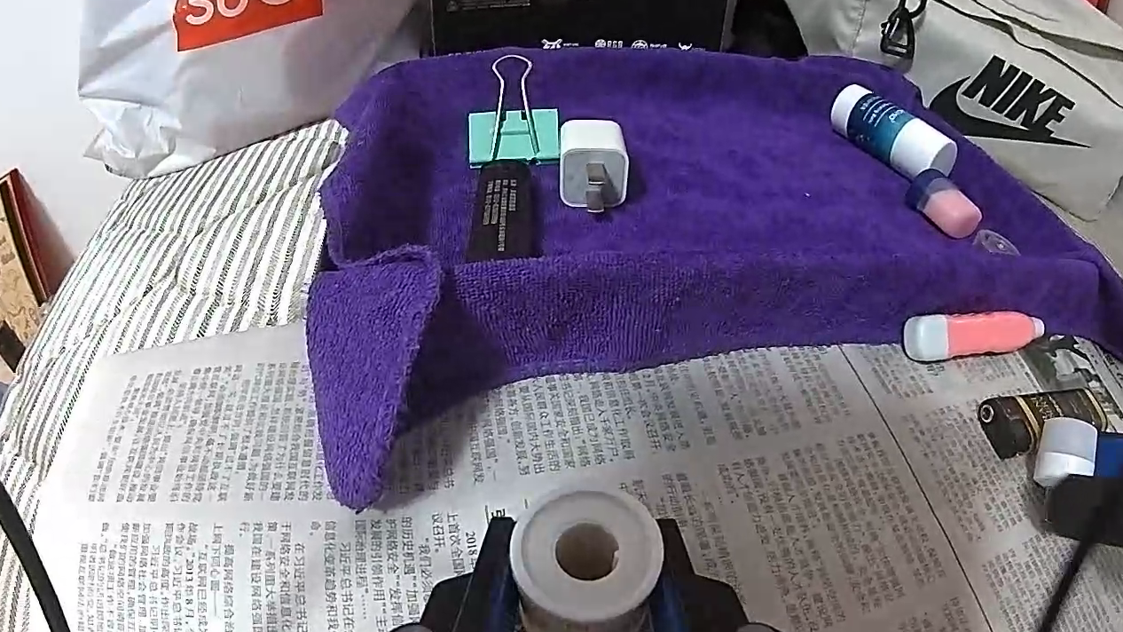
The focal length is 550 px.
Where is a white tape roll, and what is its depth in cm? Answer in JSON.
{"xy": [588, 556], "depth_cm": 10.7}
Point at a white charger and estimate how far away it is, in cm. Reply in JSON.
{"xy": [592, 143], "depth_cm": 19.1}
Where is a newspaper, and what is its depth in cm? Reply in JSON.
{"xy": [839, 484], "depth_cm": 13.9}
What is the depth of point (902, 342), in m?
0.174
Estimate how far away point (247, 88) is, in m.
0.230
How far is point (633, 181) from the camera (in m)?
0.223
